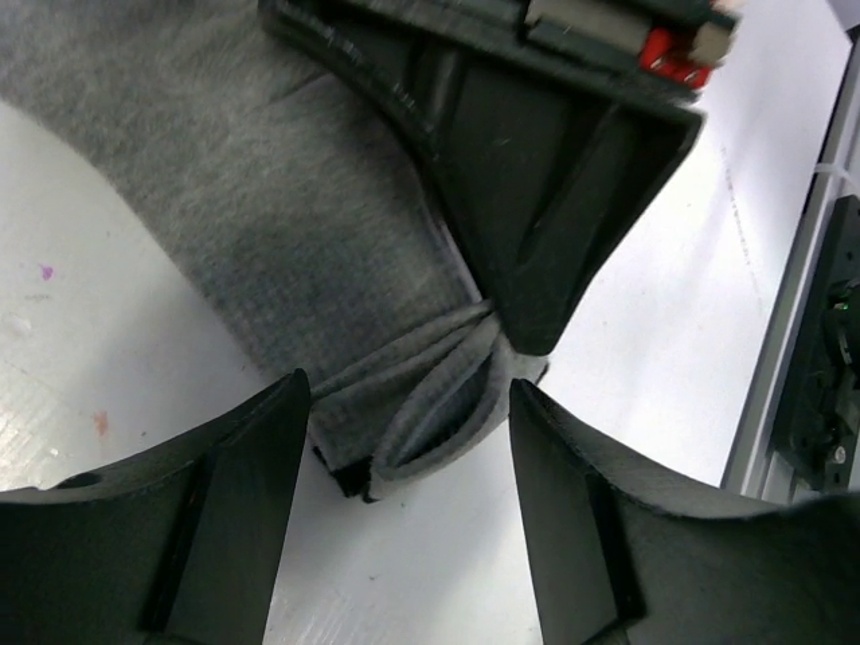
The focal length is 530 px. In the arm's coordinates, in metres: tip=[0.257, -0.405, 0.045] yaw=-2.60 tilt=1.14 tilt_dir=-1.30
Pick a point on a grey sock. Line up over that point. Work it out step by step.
Grey sock: pixel (270, 182)
Spot straight below the gripper: (368, 392)
Gap right in the picture ≈ -0.037 m
Gap up in the picture ≈ 0.065 m
Picture right, in the arm's axes = (cos(yaw), sin(yaw)) = (cos(-2.60), sin(-2.60)) = (-0.857, -0.516)
Picture up, in the arm's axes = (-sin(yaw), cos(yaw)) = (0.516, -0.857)
Move = gap right · picture right + gap up · picture up = -0.037 · (-0.857, -0.516) + 0.065 · (0.516, -0.857) = (0.065, -0.037) m
New position = tip + move = (0.257, -0.405) + (0.065, -0.037) = (0.322, -0.442) m
Length of the move = √(0.065² + (-0.037)²) = 0.075 m
Already lined up (within 0.02 m)? 0.075 ≥ 0.02, so no
